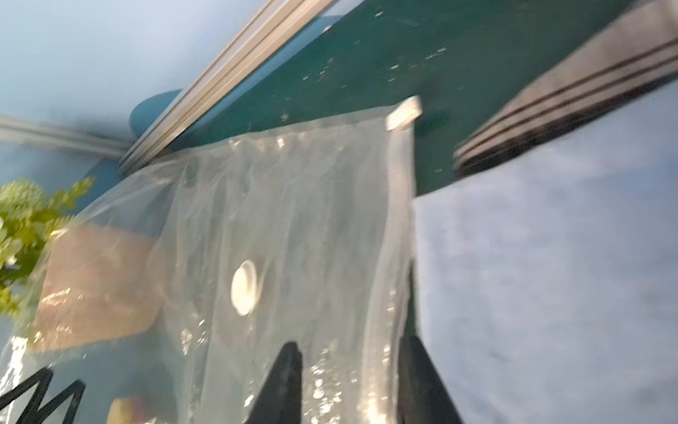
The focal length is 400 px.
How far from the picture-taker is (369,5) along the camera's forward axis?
36.7cm

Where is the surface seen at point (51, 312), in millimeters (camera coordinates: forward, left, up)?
(631, 439, -139)

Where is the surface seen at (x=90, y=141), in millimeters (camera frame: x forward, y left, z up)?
(804, 512, 138)

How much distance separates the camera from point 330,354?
0.337m

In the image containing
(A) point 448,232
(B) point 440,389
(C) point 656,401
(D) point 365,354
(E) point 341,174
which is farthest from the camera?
(E) point 341,174

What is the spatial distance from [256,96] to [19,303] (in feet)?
1.588

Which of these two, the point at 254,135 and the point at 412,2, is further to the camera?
the point at 254,135

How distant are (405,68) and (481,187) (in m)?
0.162

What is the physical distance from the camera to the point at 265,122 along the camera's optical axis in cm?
50.6

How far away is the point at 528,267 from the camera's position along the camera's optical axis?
0.166 meters

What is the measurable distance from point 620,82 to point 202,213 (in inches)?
21.93

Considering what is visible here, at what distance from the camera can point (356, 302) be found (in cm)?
32.2

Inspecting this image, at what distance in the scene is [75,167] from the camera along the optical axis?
2.655 ft

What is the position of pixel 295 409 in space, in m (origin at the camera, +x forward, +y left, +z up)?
(0.089, 0.009, -0.037)

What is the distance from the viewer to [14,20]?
0.437 metres

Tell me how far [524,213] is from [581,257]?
1.06 inches

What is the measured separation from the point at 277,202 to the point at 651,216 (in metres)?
0.356

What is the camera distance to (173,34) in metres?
0.456

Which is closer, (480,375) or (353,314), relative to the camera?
(480,375)

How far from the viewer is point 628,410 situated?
134mm

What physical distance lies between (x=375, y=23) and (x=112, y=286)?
588 mm

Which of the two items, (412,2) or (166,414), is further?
(166,414)

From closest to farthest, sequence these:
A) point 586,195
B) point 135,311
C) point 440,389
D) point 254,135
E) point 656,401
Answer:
point 440,389 → point 656,401 → point 586,195 → point 254,135 → point 135,311
